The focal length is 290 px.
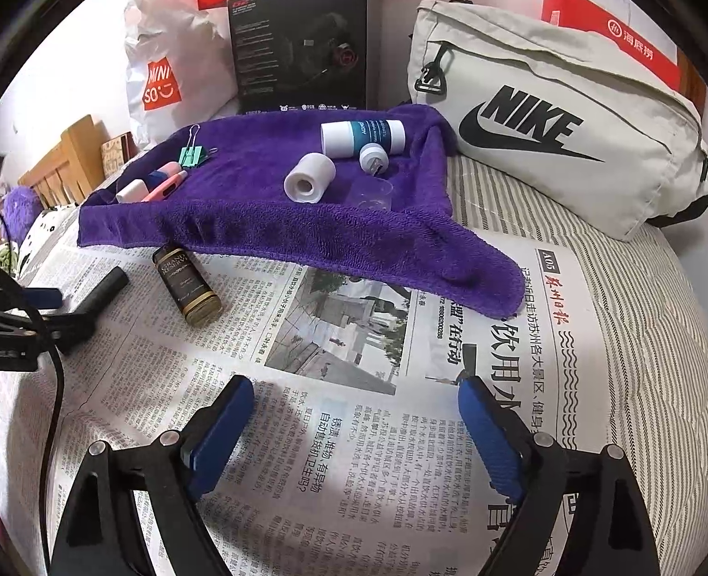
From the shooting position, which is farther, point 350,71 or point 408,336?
point 350,71

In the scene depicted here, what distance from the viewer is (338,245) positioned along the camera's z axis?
0.14 m

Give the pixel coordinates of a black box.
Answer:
(300, 52)

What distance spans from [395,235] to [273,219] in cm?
6.5

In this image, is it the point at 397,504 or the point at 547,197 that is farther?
the point at 547,197

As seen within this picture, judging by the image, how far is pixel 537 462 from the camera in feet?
0.18

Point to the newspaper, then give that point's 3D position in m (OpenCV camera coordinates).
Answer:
[350,404], at (-0.001, 0.048, 0.110)

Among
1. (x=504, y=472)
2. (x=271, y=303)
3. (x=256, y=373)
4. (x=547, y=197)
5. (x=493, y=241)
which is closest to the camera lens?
(x=504, y=472)

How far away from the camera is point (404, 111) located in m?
0.27

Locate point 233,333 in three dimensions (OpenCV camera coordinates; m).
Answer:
(-0.061, 0.022, 0.135)

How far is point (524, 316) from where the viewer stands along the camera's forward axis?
13.3 cm

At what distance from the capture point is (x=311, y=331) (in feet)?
0.44

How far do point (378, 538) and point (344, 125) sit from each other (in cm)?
28.2

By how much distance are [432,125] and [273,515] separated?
30.6 centimetres

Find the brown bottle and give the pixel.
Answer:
(189, 284)

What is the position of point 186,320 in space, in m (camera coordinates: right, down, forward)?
(-0.089, 0.016, 0.132)

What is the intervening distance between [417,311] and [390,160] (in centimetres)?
16.5

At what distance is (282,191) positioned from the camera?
21.5 centimetres

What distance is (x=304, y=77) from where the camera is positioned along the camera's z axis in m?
0.32

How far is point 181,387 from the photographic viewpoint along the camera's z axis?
0.11m

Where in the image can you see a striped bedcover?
[629, 335]

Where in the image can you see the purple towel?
(304, 219)

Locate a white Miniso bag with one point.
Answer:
(165,81)
